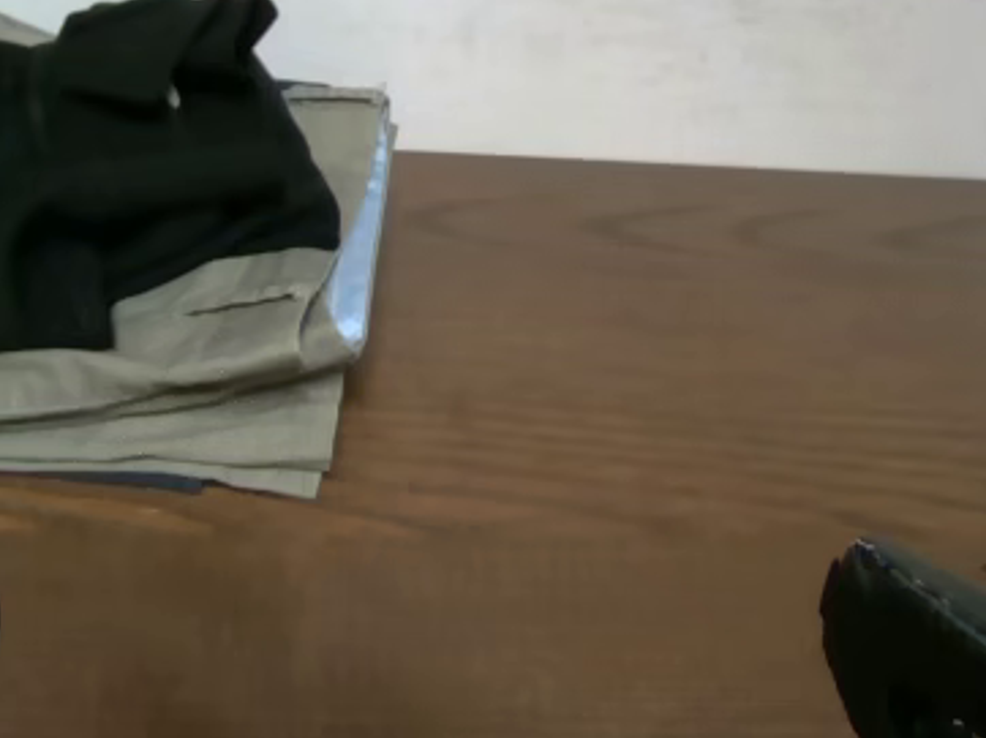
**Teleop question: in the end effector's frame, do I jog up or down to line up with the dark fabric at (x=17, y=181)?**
To aim directly at the dark fabric at (x=17, y=181), the end effector must shift, in its own frame, down.

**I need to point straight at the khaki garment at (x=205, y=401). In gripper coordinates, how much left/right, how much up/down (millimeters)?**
Move the gripper 76 millimeters to the left and 111 millimeters down.

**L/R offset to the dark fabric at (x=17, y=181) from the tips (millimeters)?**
Estimate: 151 millimeters to the left.

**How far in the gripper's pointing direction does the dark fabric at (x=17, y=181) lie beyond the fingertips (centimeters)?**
24.7 centimeters along the approach axis.

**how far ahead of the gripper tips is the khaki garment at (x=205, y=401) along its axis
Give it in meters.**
0.200 meters.

